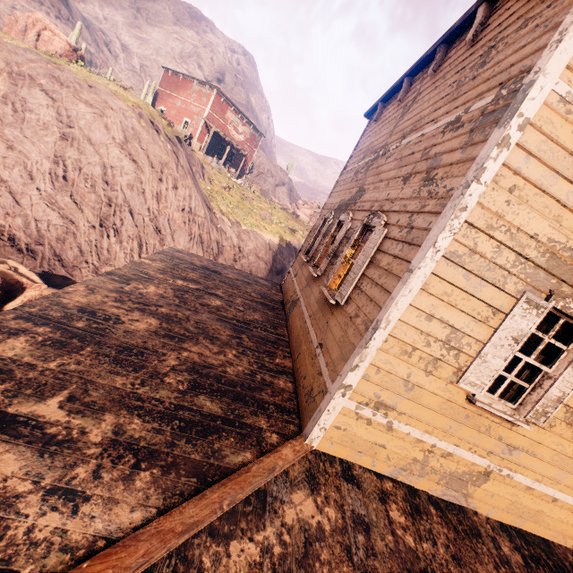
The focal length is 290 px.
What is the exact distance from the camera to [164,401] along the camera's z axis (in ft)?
11.7

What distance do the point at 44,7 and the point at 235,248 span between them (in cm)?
4714

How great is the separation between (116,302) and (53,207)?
10.4 metres

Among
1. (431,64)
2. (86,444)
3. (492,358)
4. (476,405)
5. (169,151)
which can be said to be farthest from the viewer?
(169,151)

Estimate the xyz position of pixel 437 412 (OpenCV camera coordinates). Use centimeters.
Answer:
(197, 164, 375)

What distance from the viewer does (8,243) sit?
11.0m

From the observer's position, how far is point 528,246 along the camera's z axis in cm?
322

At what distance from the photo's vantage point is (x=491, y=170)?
2949 millimetres

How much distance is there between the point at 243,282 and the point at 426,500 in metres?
7.41

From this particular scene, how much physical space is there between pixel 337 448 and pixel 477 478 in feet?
7.02

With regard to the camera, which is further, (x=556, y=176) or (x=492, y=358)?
(x=492, y=358)

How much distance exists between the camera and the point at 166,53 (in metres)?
55.8

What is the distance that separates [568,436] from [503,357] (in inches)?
70.6

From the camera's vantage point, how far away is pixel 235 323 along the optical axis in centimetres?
647

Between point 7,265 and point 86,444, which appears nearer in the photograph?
point 86,444

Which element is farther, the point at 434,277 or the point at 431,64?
the point at 431,64

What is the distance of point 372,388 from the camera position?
11.8 ft

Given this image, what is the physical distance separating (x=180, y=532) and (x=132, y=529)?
37 centimetres

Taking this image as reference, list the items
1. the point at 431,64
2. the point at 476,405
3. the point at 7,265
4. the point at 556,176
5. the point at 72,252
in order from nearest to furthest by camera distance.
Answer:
the point at 556,176 → the point at 476,405 → the point at 431,64 → the point at 7,265 → the point at 72,252

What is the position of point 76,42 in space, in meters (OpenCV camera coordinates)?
(-16.61, -19.31, 22.67)

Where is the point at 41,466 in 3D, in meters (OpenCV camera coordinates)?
(-2.05, 1.51, 2.40)

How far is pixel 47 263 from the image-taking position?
37.9ft

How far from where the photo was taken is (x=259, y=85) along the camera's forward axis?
2945 inches
